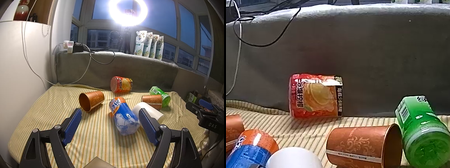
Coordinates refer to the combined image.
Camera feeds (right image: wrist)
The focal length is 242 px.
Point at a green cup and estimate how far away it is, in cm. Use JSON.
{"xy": [424, 138], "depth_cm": 28.6}
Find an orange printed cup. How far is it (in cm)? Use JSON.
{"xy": [355, 149], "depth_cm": 27.9}
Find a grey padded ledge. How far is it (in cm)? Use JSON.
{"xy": [366, 48], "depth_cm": 45.4}
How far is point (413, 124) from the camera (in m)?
0.31
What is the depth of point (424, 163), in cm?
29.7
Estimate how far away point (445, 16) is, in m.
0.41
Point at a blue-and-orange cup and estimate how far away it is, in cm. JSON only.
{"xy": [241, 161], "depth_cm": 24.2}
